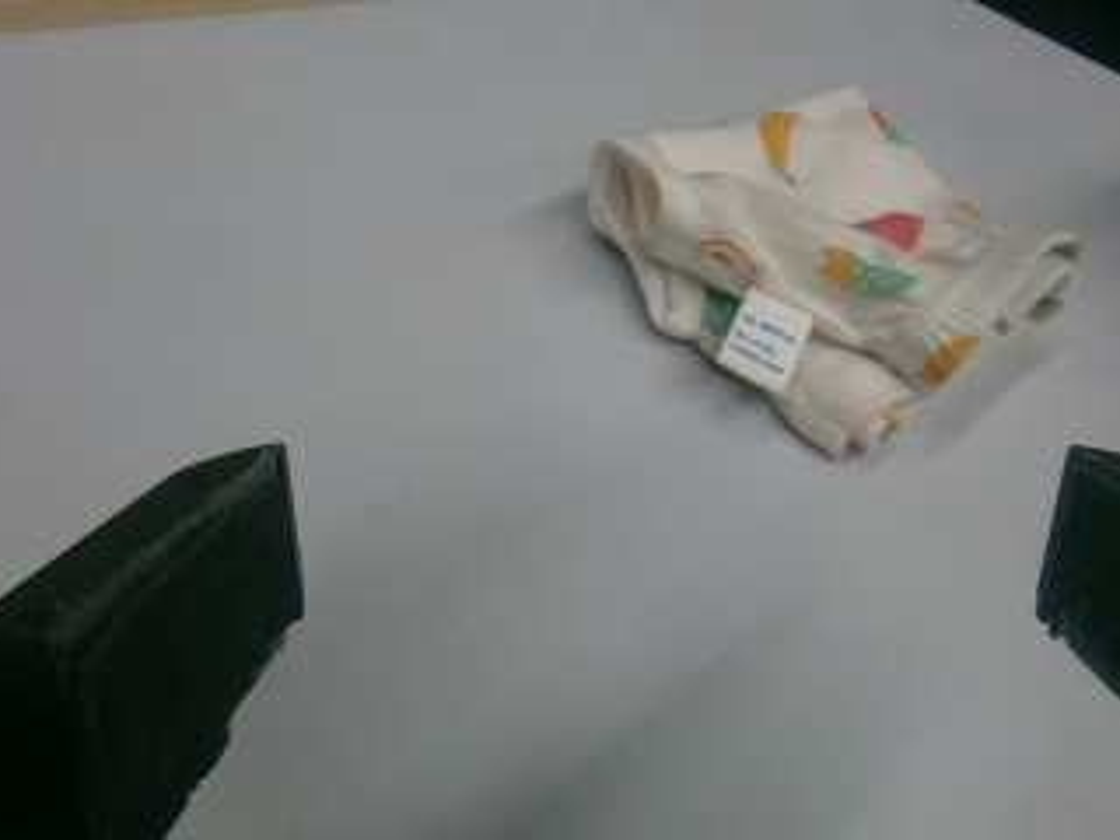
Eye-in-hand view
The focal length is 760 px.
<question>Suppose a camera move to centre the small white tag seen at x=768, y=330 is too small. Which side of centre will the small white tag seen at x=768, y=330 still be on, right or left? Format: JSON</question>
<answer>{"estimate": "right"}</answer>
<question>Should someone behind the camera, looking the same way, grab the small white tag seen at x=768, y=330 with their right or left hand if they want to reach across their body? Format: JSON</question>
<answer>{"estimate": "left"}</answer>
